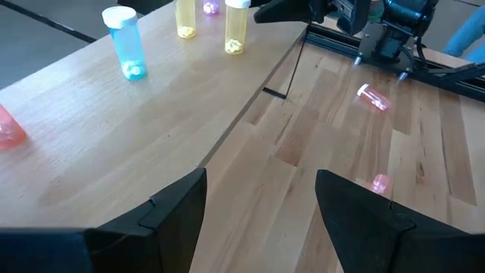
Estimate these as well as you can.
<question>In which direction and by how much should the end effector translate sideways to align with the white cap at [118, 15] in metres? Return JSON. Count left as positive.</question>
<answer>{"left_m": 0.114}</answer>
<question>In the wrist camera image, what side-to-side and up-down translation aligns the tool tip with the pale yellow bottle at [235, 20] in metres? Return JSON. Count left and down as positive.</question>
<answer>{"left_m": 0.020, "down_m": -0.085}</answer>
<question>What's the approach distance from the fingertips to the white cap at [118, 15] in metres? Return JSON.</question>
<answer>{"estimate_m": 0.127}</answer>
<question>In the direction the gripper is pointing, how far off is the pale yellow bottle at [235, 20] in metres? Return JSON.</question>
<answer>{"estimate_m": 0.190}</answer>
